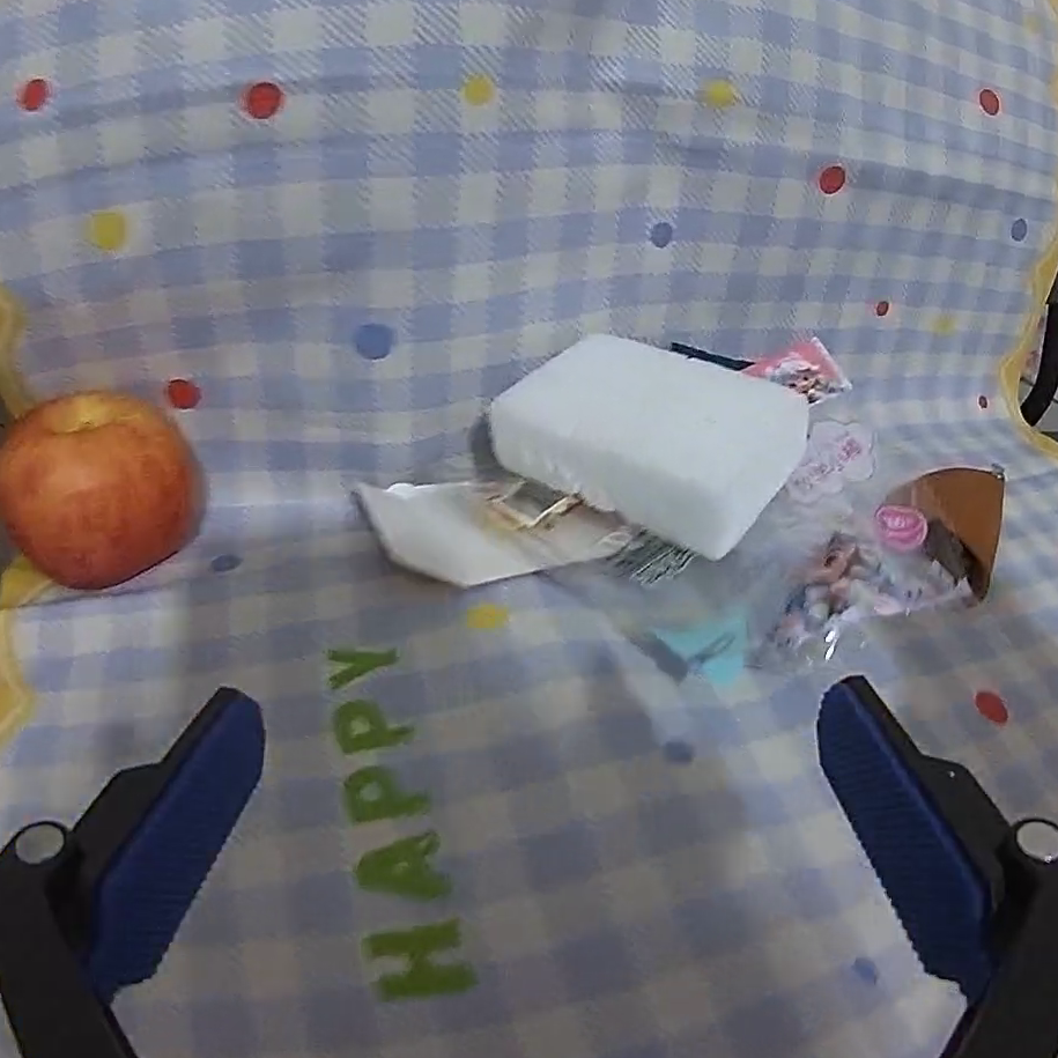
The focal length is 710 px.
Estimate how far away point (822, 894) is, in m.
0.157
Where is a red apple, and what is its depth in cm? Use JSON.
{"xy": [94, 480], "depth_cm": 20.9}
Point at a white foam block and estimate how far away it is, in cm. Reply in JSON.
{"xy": [679, 444], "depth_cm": 24.1}
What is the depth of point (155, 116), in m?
0.183
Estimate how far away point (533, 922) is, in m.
0.151
